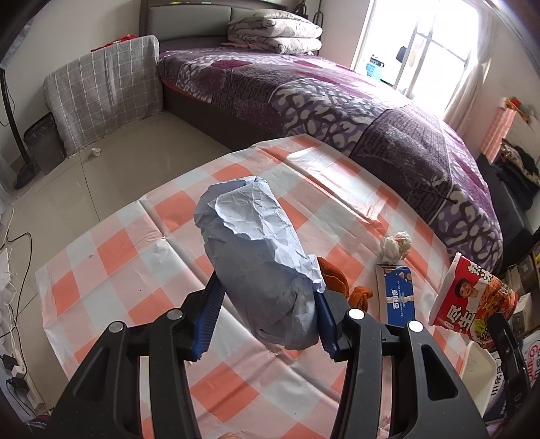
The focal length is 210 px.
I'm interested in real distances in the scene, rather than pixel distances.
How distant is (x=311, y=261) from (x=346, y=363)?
19.2 cm

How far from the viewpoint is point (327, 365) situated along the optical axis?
19.1 cm

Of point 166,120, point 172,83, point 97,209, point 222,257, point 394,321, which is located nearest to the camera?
point 222,257

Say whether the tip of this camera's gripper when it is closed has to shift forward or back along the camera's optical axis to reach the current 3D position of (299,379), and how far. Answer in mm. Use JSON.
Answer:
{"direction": "forward", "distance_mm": 49}

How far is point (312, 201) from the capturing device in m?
0.33

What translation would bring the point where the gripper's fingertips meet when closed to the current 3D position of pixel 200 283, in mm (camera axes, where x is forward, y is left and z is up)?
(100, 77, -36)

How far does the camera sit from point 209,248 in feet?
0.31

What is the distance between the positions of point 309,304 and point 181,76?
103.9cm

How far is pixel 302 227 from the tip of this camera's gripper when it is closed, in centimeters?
18.2

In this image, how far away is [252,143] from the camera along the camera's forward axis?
0.68 m

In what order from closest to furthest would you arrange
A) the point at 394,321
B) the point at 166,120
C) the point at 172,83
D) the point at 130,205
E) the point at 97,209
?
the point at 394,321 → the point at 130,205 → the point at 97,209 → the point at 172,83 → the point at 166,120

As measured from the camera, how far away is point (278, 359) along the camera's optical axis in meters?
0.19

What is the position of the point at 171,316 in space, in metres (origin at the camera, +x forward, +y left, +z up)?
(0.071, 0.037, -0.037)

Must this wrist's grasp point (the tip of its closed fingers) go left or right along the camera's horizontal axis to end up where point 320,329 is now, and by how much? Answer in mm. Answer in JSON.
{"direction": "right", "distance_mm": 25}

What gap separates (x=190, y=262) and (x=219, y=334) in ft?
0.31

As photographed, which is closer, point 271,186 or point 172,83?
point 271,186

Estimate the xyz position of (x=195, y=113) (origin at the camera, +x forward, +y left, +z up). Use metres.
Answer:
(0.846, 0.332, 0.518)

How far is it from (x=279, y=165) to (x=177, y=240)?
0.22m

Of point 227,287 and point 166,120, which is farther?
point 166,120

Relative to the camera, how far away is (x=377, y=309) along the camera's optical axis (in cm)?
23.9

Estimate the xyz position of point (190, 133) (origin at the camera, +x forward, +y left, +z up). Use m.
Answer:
(0.885, 0.361, 0.432)

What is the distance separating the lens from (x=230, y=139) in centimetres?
77.1

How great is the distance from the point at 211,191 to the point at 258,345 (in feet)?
0.58

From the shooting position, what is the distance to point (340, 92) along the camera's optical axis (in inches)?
21.32

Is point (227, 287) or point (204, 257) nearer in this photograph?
point (227, 287)

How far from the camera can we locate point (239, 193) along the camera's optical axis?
9.8cm
